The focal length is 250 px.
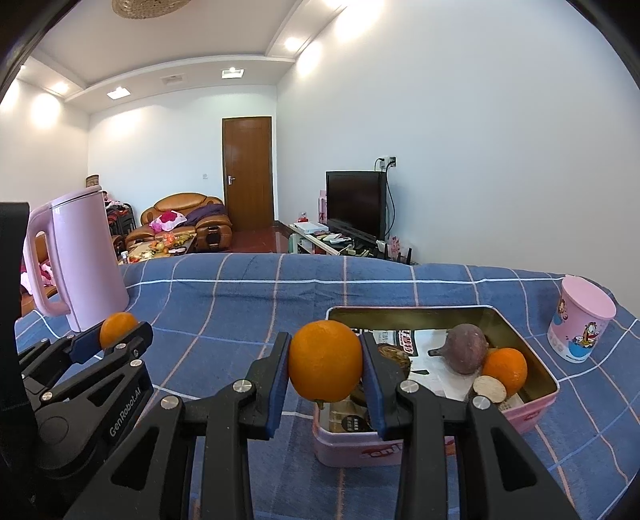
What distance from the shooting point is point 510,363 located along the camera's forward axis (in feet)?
0.521

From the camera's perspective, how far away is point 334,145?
6.950 feet

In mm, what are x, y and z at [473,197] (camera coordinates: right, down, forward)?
(741, -387, 999)

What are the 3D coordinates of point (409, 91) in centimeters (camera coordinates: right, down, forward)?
(54.7, -116.2, 115.2)

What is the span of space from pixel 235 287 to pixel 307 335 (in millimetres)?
240

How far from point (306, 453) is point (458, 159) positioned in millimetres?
1346

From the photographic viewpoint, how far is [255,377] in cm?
8.5

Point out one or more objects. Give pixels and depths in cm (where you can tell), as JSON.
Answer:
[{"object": "matt checked cloth", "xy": [224, 304], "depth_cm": 31.1}, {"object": "glossy metal tin", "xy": [532, 360]}, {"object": "larger orange", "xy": [325, 360], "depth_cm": 9.7}]

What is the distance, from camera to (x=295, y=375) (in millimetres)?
100

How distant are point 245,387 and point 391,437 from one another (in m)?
0.051

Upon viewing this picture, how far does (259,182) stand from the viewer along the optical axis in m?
3.998

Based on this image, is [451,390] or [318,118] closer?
[451,390]

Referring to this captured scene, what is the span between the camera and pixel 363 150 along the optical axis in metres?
1.738

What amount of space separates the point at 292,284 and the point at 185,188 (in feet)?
13.560

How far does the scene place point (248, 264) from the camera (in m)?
0.339

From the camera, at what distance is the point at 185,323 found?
29.1 cm

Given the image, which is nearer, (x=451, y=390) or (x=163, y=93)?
(x=451, y=390)

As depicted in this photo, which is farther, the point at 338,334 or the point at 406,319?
the point at 406,319
